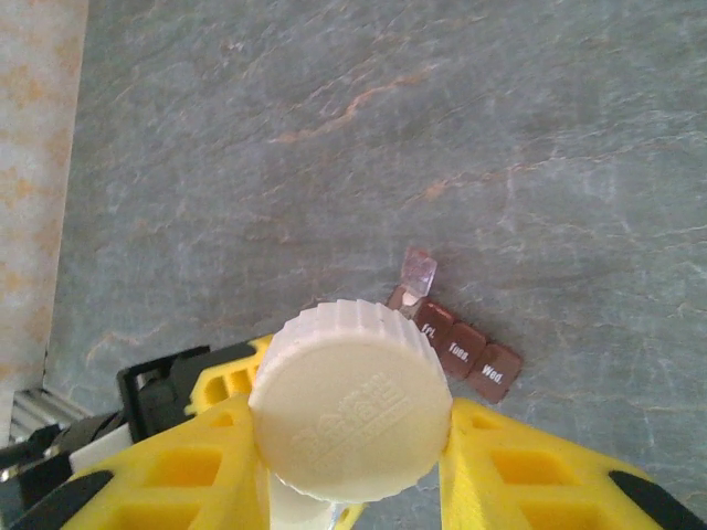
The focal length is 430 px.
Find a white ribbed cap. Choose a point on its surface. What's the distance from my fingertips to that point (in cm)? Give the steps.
Where the fingertips would meet: pixel (359, 423), depth ≈ 9.3 cm
White ribbed cap: pixel (349, 402), depth ≈ 8.4 cm
Forward = object depth - fingertip depth = 8.4 - 9.3 = -0.9 cm
Right of the fingertips ≈ -0.2 cm
Down from the fingertips ≈ -0.8 cm
Straight-line distance = √(forward² + right² + down²) = √((-0.9)² + (-0.2)² + (-0.8)²) = 1.2 cm
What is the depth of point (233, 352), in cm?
17.8
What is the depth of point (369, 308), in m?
0.092
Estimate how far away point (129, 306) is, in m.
0.548
